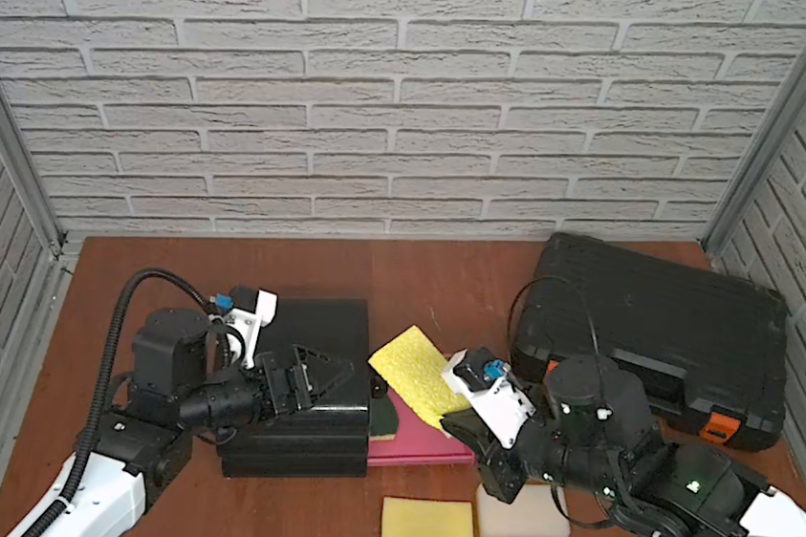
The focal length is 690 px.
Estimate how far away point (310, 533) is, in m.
0.901
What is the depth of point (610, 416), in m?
0.526
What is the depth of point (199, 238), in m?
1.246
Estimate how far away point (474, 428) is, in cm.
66.0
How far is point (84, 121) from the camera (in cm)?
108.8
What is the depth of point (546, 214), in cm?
123.0
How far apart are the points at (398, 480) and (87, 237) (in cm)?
70.5
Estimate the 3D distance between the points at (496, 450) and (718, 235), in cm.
84.4
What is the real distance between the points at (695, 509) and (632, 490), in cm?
5.0
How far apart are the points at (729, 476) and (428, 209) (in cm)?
78.5
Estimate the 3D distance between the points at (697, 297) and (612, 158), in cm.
26.0
